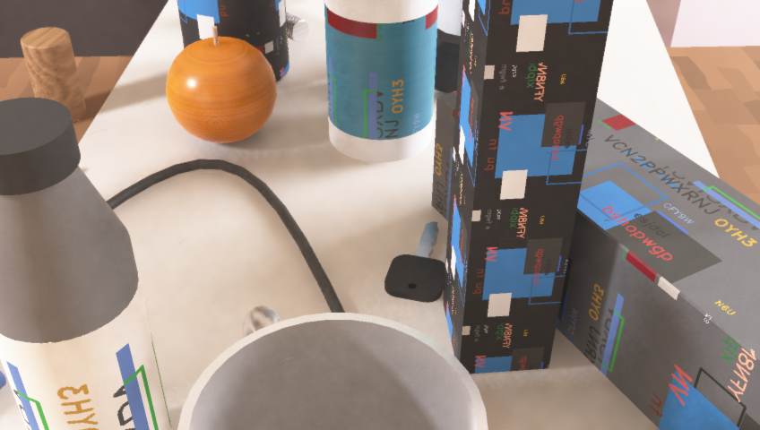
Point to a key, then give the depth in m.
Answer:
(418, 271), 0.415 m

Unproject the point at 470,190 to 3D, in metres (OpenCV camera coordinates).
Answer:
(0.033, -0.009, 0.316)

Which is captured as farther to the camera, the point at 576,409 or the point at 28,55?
the point at 28,55

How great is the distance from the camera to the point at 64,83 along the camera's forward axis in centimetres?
51.3

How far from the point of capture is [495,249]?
327 mm

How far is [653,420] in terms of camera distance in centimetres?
34.7

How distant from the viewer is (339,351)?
274 mm

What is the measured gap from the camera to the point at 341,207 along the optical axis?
1.513ft

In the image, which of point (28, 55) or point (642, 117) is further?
point (642, 117)

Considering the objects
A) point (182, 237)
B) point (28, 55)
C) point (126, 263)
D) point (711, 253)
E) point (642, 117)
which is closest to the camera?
point (126, 263)

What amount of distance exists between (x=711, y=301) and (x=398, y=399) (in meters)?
0.117

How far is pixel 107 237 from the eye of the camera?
259mm

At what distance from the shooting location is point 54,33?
0.509 metres

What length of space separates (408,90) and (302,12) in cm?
21.3

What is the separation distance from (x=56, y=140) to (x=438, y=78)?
1.129 feet

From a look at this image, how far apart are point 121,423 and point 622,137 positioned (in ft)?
0.796

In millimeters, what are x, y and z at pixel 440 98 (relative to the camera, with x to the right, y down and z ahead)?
(29, -56, 420)

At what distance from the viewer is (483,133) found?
295 mm
